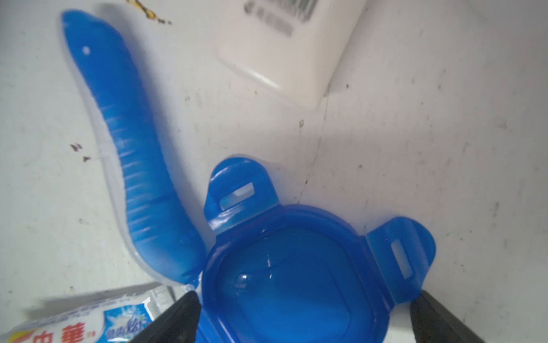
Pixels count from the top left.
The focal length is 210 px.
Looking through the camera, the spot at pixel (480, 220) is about 0.075 m away.
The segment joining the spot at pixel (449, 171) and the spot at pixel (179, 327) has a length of 0.118 m.
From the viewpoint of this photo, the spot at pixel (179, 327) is 0.080 m away.
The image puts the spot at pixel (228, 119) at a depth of 0.091 m.
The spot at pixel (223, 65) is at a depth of 0.088 m.
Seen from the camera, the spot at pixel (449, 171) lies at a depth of 0.075 m.
